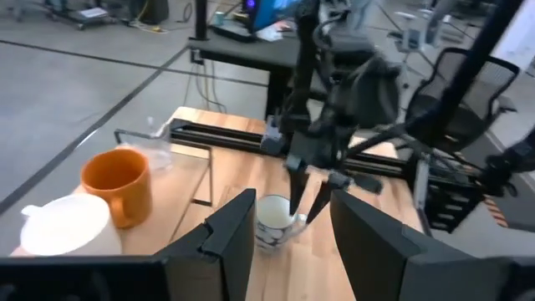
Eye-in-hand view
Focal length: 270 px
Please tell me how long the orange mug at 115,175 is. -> The length of the orange mug at 115,175 is about 11.8 centimetres.
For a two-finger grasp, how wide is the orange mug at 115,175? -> The real-world width of the orange mug at 115,175 is close to 7.8 centimetres.
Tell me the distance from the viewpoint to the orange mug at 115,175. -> The camera is separated from the orange mug at 115,175 by 42.4 centimetres.
